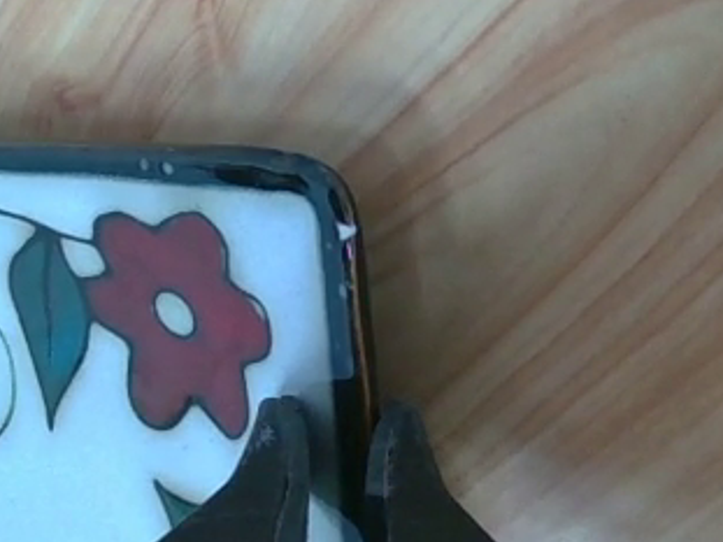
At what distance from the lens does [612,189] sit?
13.1 centimetres

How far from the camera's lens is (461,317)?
14.7 centimetres

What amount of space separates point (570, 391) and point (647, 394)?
0.011 m

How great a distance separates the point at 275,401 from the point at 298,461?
2.7cm

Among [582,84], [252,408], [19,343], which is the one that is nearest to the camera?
[582,84]

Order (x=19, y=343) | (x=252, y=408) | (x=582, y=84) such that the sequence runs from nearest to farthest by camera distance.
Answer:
(x=582, y=84), (x=252, y=408), (x=19, y=343)

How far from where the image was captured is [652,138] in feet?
0.415

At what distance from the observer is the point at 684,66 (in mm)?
122

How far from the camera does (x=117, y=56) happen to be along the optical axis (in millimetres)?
172

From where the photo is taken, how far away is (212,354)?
15.5cm

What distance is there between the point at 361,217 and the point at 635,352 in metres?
0.046

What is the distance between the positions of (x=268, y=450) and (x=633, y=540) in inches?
2.24

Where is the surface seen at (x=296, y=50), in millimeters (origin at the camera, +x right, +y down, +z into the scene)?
(-10, -33, 152)

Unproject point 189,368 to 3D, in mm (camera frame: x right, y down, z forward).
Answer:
(-27, 16, 159)

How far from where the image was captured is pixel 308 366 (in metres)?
0.147

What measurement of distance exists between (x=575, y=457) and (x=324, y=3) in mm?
75

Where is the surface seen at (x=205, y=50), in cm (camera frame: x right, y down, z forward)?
(-2.5, -3.5, 16.1)

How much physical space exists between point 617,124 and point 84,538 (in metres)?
0.125

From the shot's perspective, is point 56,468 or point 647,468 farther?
point 56,468

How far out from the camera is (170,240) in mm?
152

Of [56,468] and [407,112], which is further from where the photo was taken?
[56,468]

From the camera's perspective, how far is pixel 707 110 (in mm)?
122

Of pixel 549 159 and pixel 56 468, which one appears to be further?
pixel 56 468
